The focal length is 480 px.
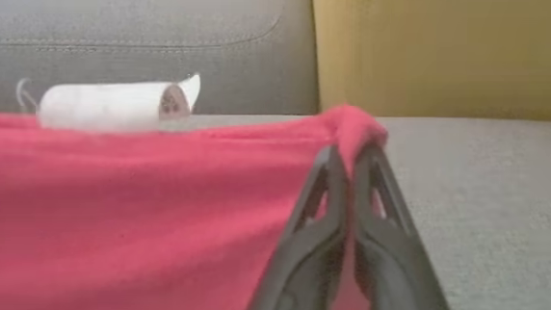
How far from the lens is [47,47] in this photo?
435 mm

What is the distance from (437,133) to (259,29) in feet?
0.73

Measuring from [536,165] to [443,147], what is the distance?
0.06m

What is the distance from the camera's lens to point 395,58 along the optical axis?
0.37 m

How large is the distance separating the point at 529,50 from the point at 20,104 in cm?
43.0

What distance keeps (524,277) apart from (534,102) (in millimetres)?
231

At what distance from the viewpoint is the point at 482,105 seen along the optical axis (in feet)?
1.29

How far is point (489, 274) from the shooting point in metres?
0.22

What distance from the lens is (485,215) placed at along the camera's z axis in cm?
24.7

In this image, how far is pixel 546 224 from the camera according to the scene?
242 millimetres

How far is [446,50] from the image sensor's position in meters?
0.36

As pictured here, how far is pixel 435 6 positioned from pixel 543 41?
0.321ft

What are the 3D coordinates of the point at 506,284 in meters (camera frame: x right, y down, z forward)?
(0.108, 0.061, 0.214)

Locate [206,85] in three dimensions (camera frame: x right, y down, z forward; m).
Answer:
(-0.062, -0.065, 0.445)

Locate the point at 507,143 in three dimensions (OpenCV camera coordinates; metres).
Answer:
(0.155, -0.007, 0.301)

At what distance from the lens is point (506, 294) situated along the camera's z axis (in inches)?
8.28

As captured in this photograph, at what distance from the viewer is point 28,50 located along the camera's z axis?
0.43m

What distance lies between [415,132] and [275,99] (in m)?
0.19
